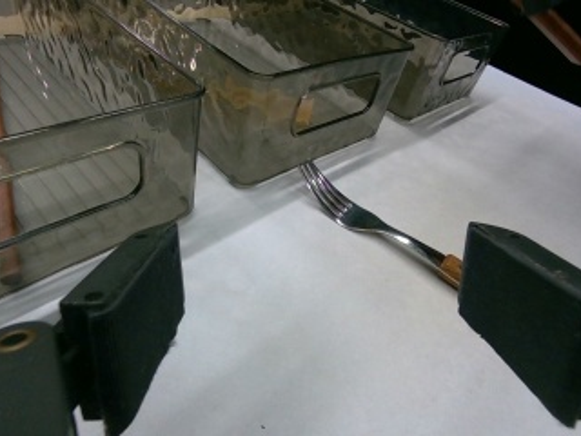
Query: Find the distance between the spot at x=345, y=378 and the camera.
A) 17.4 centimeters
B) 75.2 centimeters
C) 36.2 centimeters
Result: A)
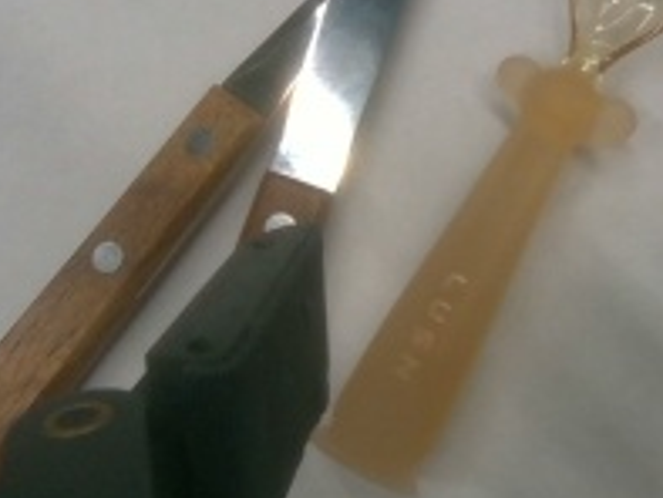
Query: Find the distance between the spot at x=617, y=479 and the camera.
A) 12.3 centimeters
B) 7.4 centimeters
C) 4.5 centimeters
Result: A)
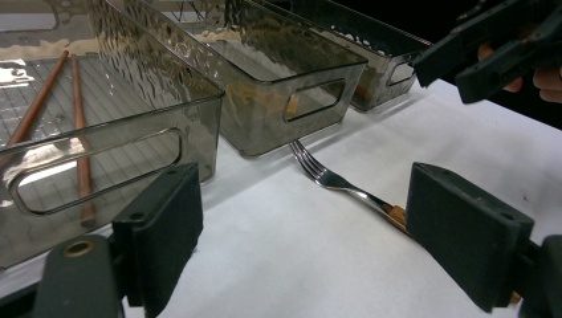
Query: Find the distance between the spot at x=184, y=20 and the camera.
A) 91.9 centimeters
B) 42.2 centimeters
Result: B)
